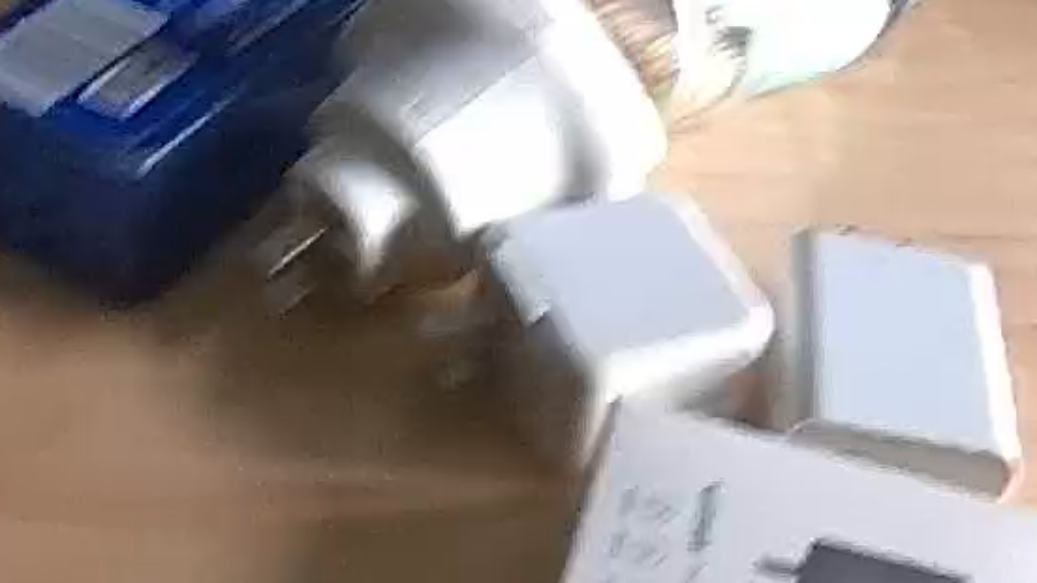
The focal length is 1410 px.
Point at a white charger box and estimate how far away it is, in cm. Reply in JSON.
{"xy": [887, 335], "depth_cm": 23.8}
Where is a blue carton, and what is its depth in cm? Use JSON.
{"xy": [136, 106], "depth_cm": 24.1}
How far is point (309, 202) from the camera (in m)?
0.24
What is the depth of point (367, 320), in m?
0.26
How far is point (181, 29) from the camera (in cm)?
26.0
